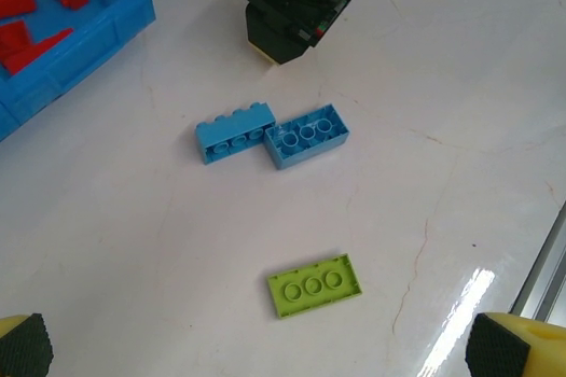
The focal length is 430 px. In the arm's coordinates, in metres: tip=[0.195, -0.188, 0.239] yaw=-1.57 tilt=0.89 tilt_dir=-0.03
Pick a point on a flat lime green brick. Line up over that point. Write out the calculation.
Flat lime green brick: at (313, 285)
Where the gripper would land: (243, 365)
Offset right in the image ~ 0.051 m
Offset up in the image ~ 0.053 m
Image right, in the arm's axes = (cos(yaw), sin(yaw)) = (cos(-1.57), sin(-1.57)) = (0.001, -1.000)
Image up, in the arm's axes = (-sin(yaw), cos(yaw)) = (1.000, 0.001)
Move = offset right * image right + offset up * image up = 0.051 * (0.001, -1.000) + 0.053 * (1.000, 0.001) = (0.053, -0.051) m
Target = tip + move = (0.195, -0.188) + (0.053, -0.051) = (0.248, -0.239) m
Distance to move = sqrt(0.053**2 + (-0.051)**2) = 0.074 m
Lined up to begin with (within 0.02 m)? 0.074 >= 0.02, so no
